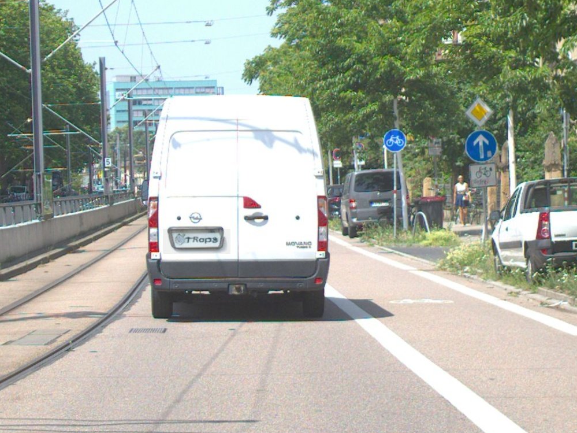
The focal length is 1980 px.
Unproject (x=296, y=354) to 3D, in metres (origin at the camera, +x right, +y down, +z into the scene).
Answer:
(0.07, 1.25, 18.05)

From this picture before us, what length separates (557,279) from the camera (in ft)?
90.9

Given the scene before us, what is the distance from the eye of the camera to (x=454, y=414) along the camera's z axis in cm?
1312

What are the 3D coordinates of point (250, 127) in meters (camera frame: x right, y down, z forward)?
(-0.40, -0.95, 21.31)

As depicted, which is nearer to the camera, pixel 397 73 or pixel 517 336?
pixel 517 336

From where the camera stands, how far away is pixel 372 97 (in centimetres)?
5293

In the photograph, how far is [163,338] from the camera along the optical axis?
1997 centimetres

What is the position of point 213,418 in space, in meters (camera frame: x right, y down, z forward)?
(-0.49, 1.31, 12.94)

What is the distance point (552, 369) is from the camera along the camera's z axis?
54.4 ft

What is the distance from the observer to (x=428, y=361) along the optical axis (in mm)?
17357

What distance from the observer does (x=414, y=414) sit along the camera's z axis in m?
13.1

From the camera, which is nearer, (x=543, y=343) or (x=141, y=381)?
(x=141, y=381)

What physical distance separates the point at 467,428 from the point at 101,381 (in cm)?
396

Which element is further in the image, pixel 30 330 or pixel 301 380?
pixel 30 330

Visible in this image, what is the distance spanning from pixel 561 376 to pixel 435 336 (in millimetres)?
4553

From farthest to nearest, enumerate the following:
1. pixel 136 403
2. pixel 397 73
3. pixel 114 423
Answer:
pixel 397 73 > pixel 136 403 > pixel 114 423

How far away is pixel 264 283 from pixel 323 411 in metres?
7.93

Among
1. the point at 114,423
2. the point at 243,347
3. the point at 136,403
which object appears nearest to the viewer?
the point at 114,423

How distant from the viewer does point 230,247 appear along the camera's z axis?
21.4m

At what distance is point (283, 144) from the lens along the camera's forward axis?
21357 millimetres

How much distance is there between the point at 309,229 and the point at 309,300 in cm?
113

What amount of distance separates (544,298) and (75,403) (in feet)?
46.9

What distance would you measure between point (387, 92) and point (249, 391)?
40917 millimetres
